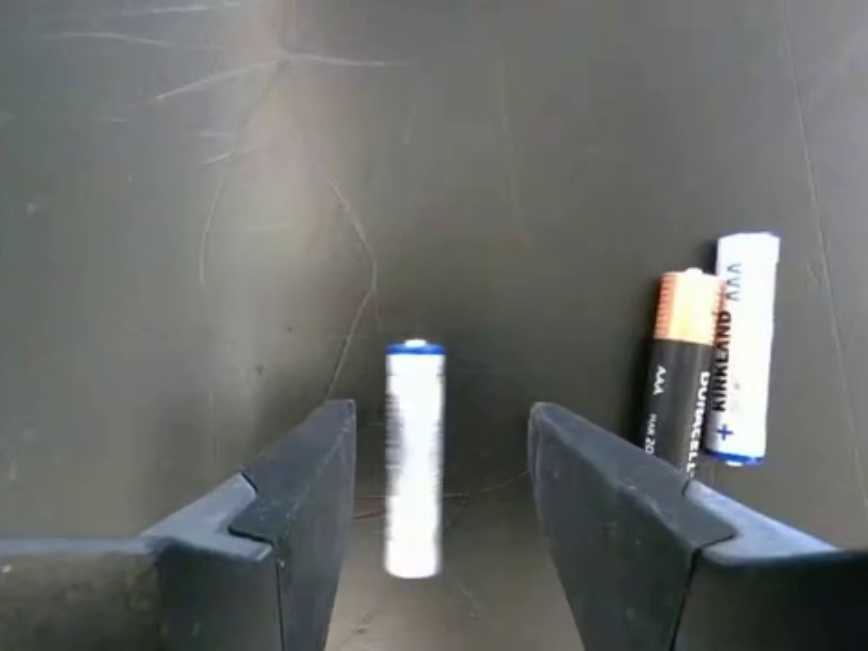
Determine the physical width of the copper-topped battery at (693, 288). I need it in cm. Probably around 1 centimeter.
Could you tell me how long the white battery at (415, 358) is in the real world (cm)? Around 4 centimeters long.
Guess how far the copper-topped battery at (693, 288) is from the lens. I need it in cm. Roughly 11 centimeters.
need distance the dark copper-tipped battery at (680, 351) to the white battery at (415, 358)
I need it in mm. Looks like 48 millimeters.
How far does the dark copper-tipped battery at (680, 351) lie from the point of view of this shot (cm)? It's 11 centimeters away.
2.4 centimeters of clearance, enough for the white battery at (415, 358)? yes
